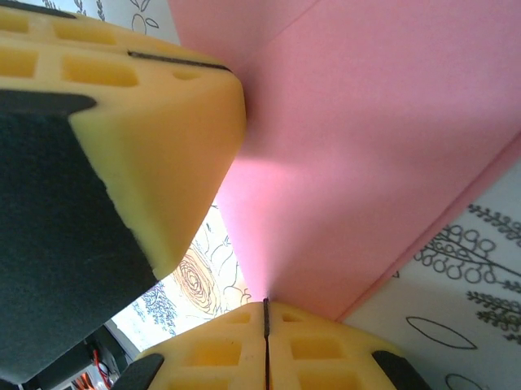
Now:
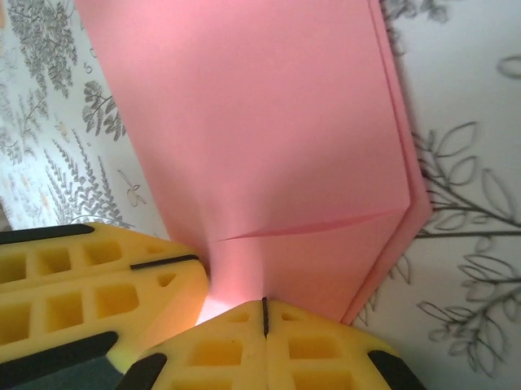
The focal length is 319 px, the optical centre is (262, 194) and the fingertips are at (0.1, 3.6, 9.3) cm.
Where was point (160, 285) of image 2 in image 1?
[177, 78]
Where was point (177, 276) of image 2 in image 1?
[203, 78]
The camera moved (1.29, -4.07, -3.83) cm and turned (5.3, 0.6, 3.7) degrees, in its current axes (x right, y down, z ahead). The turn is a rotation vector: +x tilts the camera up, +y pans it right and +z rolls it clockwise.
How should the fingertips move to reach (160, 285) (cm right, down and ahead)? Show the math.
Match in image 1: (177, 78)
Lens distortion: small
Without the rotation = (177, 78) rotated by (-5.3, -0.6, -3.7) degrees = (170, 116)
Shift in y = 116 - 285 = -169 px
Pixels from centre = 116 - 194 = -78 px
Depth = (focal length · move down - pixels from centre · move ahead) / shift = (319 · (-4.07) - (-78) · (-3.83)) / (-169) = (-1298.33 - 298.74) / (-169) = -1597.07 / (-169) = 9.5 cm
Right of the camera = (x - centre x) · depth / focal length = (160 - 262) · 9.5 / 319 = -3.0 cm
Down from the camera = (y - centre y) · depth / focal length = (285 - 194) · 9.5 / 319 = 2.7 cm
From the fingertips = (right, down, depth) - fingertips = (-3.0, 2.7, 9.5) - (0.1, 3.6, 9.3) = (-3.1, -0.9, 0.2) cm
Would closing now pinch that exact spot? maybe
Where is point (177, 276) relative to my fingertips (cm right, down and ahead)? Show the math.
Match in image 1: (203, 78)
Lens distortion: small
Without the rotation = (203, 78) rotated by (-5.3, -0.6, -3.7) degrees = (195, 114)
Shift in y = 114 - 276 = -162 px
Pixels from centre = 114 - 194 = -80 px
Depth = (focal length · move down - pixels from centre · move ahead) / shift = (319 · (-4.07) - (-80) · (-3.83)) / (-162) = (-1298.33 - 306.4) / (-162) = -1604.73 / (-162) = 9.9 cm
Right of the camera = (x - centre x) · depth / focal length = (177 - 262) · 9.9 / 319 = -2.6 cm
Down from the camera = (y - centre y) · depth / focal length = (276 - 194) · 9.9 / 319 = 2.5 cm
From the fingertips = (right, down, depth) - fingertips = (-2.6, 2.5, 9.9) - (0.1, 3.6, 9.3) = (-2.7, -1.1, 0.6) cm
Would closing now pinch that exact spot? maybe
